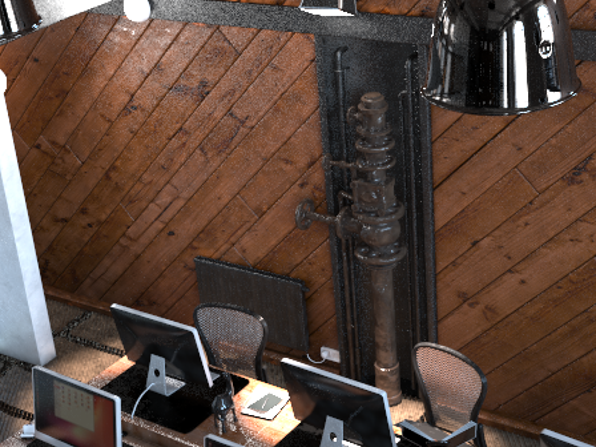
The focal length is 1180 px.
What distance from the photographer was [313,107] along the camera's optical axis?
812cm

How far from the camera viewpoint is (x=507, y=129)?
738 centimetres

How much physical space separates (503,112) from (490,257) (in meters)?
4.64

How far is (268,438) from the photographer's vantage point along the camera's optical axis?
281 inches

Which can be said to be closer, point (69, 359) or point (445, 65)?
point (445, 65)

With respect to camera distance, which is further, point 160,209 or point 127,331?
point 160,209

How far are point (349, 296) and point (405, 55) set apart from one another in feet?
6.09

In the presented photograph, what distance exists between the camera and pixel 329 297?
876 cm

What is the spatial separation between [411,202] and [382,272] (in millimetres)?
532

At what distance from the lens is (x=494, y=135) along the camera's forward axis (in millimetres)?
7451

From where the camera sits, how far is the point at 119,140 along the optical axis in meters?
9.31

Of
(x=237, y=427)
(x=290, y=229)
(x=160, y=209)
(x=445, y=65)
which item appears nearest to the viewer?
(x=445, y=65)

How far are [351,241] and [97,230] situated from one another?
2.53 metres

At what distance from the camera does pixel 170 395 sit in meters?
7.64

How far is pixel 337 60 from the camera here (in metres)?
7.88

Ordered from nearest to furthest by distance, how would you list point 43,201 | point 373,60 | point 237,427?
point 237,427 < point 373,60 < point 43,201

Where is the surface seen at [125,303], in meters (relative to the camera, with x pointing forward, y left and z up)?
(10.09, 1.49, -0.69)

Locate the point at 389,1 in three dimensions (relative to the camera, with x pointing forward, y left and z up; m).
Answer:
(7.46, -0.57, 1.38)

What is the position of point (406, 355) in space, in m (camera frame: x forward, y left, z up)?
(8.89, -0.81, -0.99)

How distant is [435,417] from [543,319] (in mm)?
967

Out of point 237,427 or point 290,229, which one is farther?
point 290,229

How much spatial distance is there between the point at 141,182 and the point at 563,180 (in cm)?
352

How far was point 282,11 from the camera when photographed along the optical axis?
7.87m
